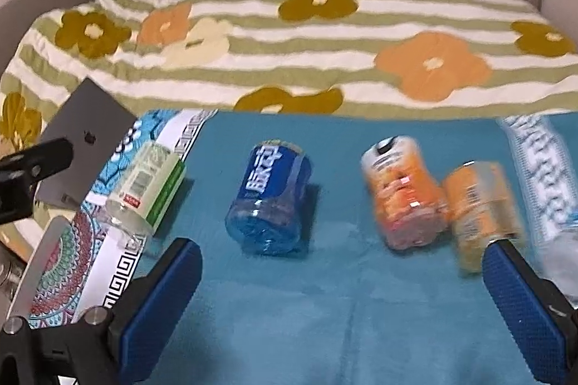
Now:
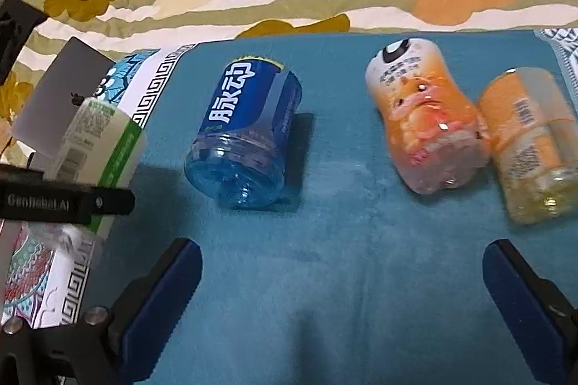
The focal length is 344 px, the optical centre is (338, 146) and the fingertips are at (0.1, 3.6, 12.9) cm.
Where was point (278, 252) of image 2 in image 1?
[290, 286]
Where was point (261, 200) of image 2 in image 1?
[281, 249]
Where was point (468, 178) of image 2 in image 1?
[432, 239]
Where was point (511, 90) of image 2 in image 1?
[465, 178]
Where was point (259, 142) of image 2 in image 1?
[284, 207]
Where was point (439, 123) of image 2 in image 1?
[412, 202]
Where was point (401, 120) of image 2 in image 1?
[386, 198]
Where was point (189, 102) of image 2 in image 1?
[218, 166]
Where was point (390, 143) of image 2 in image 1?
[376, 213]
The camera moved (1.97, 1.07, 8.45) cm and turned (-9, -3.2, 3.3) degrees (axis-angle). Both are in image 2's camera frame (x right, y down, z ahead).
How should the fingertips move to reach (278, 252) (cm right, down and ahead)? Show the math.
Same point in image 1: (290, 286)
Lens distortion: small
Without the rotation = (290, 286) rotated by (9, 3.2, -3.3) degrees = (318, 228)
Parallax in x = 318 - 278 = 40 px
Pixels from centre = 318 - 338 = -20 px
Depth = (focal length * move right - pixels from centre * move ahead) / parallax = (344 * 1.97 - (-20) * 8.45) / 40 = (677.68 - (-169)) / 40 = 846.68 / 40 = 21.2 cm
Right of the camera ≈ -3.9 cm
Down from the camera ≈ 6.8 cm
Offset = (right, down, depth) - fingertips = (-3.9, 6.8, 21.2) - (0.1, 3.6, 12.9) = (-4.0, 3.2, 8.3) cm
Is that point where the fingertips would close? no
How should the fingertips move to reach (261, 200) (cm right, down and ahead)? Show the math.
Same point in image 1: (281, 249)
Lens distortion: small
Without the rotation = (281, 249) rotated by (9, 3.2, -3.3) degrees = (306, 194)
Parallax in x = 306 - 261 = 45 px
Pixels from centre = 306 - 338 = -32 px
Depth = (focal length * move right - pixels from centre * move ahead) / parallax = (344 * 1.97 - (-32) * 8.45) / 45 = (677.68 - (-270.4)) / 45 = 948.08 / 45 = 21.1 cm
Right of the camera = (x - centre x) * depth / focal length = (261 - 338) * 21.1 / 344 = -4.7 cm
Down from the camera = (y - centre y) * depth / focal length = (200 - 146) * 21.1 / 344 = 3.3 cm
Offset = (right, down, depth) - fingertips = (-4.7, 3.3, 21.1) - (0.1, 3.6, 12.9) = (-4.8, -0.3, 8.2) cm
Is that point where the fingertips would close? no
